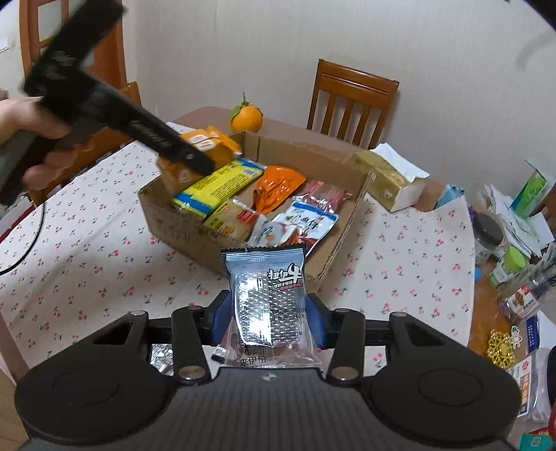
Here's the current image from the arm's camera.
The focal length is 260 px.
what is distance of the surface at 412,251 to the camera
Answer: The depth is 15.1 inches.
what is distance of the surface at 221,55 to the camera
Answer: The depth is 48.0 inches.
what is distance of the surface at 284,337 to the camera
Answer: The depth is 5.0 inches.
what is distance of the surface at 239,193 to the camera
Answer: The depth is 16.4 inches.
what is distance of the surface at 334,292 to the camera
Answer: The depth is 12.7 inches.
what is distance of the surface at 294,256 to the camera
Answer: The depth is 5.8 inches.
